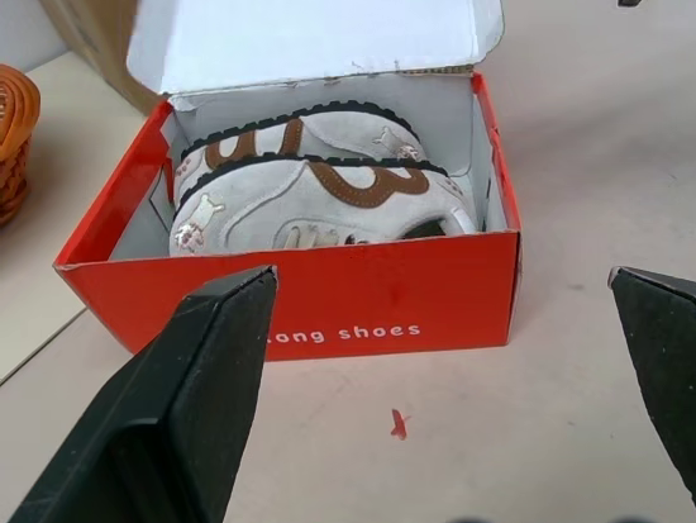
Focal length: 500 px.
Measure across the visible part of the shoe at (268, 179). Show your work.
True size ≈ 15.3 cm
Edge pixels: (174, 187), (437, 166)
Size in pixels = √((437 − 174)² + (187 − 166)²) = 264 px
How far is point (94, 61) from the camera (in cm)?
48.7
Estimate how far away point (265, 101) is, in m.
0.32
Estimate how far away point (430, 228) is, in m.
0.26
